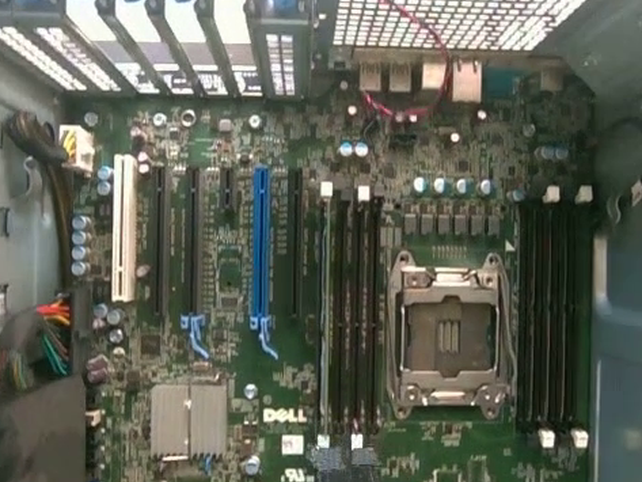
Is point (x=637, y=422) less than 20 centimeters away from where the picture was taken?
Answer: no
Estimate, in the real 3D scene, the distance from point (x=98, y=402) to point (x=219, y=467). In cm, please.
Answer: 8.4
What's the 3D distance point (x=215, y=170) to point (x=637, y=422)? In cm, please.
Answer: 28.4
